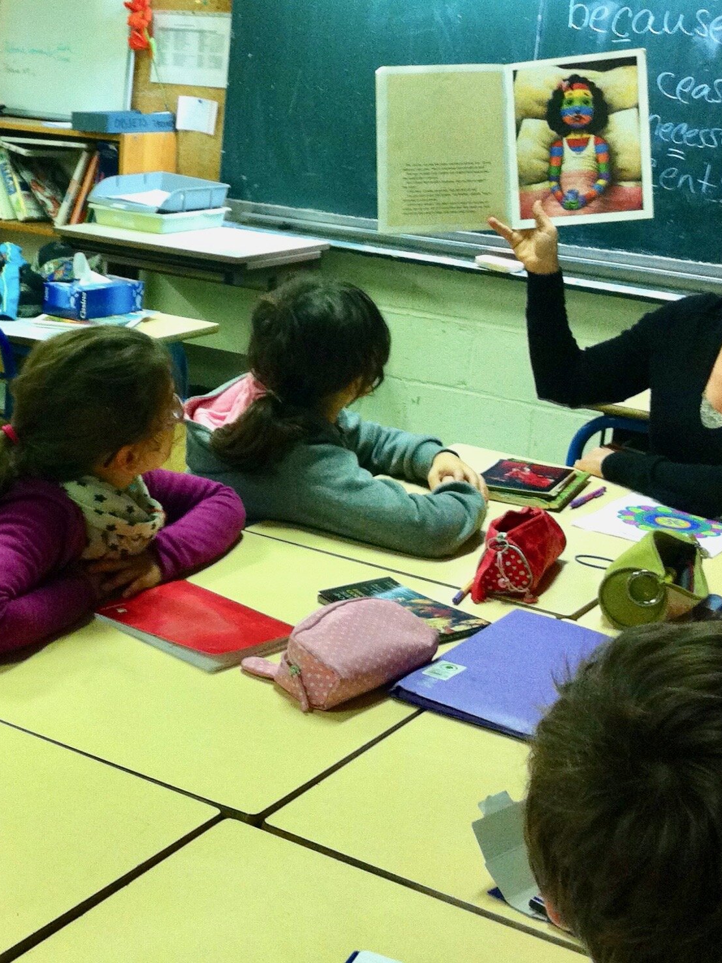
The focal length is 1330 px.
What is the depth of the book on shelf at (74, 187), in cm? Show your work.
Edge pixels: (94, 150), (62, 225)
Actual size ≈ 29.7 cm
Size in the image = √((94 − 62)² + (225 − 150)²) = 82 px
Depth = focal length × actual size ÷ size in the image = 1330 × 29.7 ÷ 82 = 481.7 cm
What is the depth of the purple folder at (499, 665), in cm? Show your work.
Edge pixels: (391, 692), (607, 637)
Actual size ≈ 27.8 cm
Size in the image = √((607 − 391)² + (692 − 637)²) = 223 px
Depth = focal length × actual size ÷ size in the image = 1330 × 27.8 ÷ 223 = 165.8 cm
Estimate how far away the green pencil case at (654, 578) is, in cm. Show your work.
Edge pixels: (599, 589), (708, 589)
Actual size ≈ 15.3 cm
Size in the image = 708 − 599 = 109 px
Depth = focal length × actual size ÷ size in the image = 1330 × 15.3 ÷ 109 = 186.7 cm
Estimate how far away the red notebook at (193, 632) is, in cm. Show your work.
Edge pixels: (96, 611), (291, 632)
Actual size ≈ 25.8 cm
Size in the image = √((291 − 96)² + (632 − 611)²) = 196 px
Depth = focal length × actual size ÷ size in the image = 1330 × 25.8 ÷ 196 = 175.1 cm
